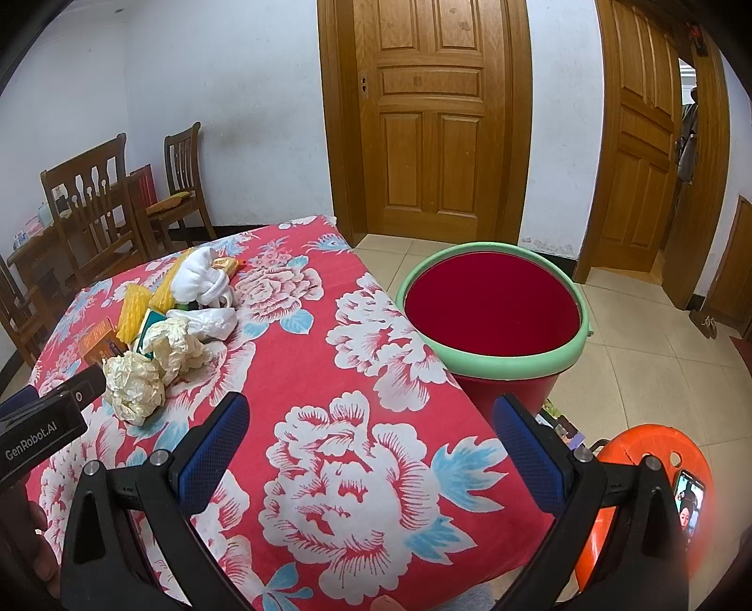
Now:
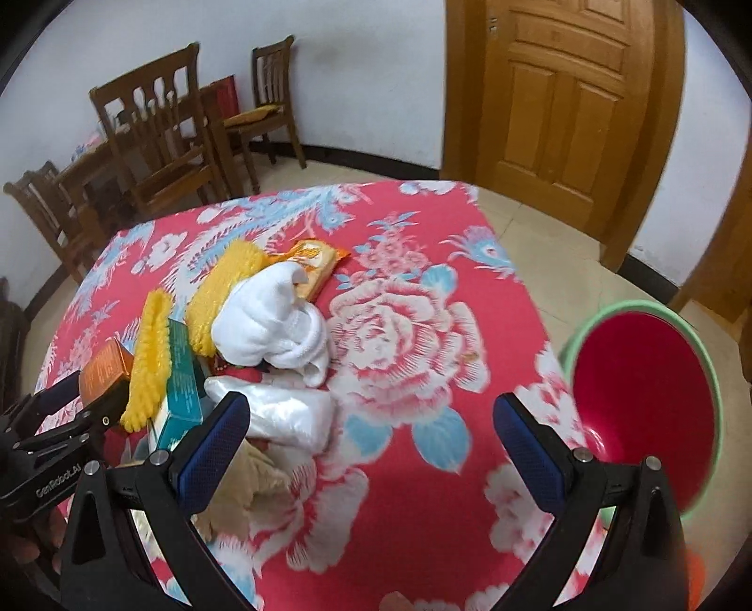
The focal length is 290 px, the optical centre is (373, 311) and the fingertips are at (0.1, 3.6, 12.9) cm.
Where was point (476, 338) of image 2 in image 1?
[318, 280]
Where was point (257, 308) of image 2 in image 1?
[194, 265]
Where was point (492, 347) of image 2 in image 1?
[328, 281]
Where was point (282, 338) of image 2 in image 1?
[206, 280]
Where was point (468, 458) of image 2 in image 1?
[313, 326]
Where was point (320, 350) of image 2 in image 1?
[226, 286]
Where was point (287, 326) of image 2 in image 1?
[208, 273]
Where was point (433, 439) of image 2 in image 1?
[291, 322]
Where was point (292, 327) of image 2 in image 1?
[211, 274]
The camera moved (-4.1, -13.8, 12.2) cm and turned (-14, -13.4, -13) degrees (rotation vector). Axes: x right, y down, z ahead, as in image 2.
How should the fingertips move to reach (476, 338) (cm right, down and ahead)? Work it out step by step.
Match in image 1: (318, 280)
Lens distortion: small
Without the rotation = (318, 280) rotated by (14, 13.4, 13) degrees = (402, 202)
Shift in y = 202 - 338 = -136 px
Pixels from centre = 202 - 311 = -109 px
Depth = (focal length * move down - pixels from centre * move ahead) / shift = (290 * (-13.8) - (-109) * 12.2) / (-136) = (-4002 - (-1329.8)) / (-136) = -2672.2 / (-136) = 19.6 cm
Right of the camera: about 7.3 cm
Down from the camera: about 1.9 cm
From the fingertips = (right, down, depth) - fingertips = (7.3, 1.9, 19.6) - (0.1, 3.6, 12.9) = (7.2, -1.7, 6.7) cm
Between the fingers? no
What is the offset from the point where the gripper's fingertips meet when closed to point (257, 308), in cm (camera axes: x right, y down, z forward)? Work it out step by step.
Match in image 1: (194, 265)
Lens distortion: too large to triangulate
Depth: about 13.2 cm
Right of the camera: about -5.6 cm
Down from the camera: about -0.2 cm
From the fingertips = (right, down, depth) - fingertips = (-5.6, -0.2, 13.2) - (0.1, 3.6, 12.9) = (-5.7, -3.8, 0.3) cm
Between the fingers? no
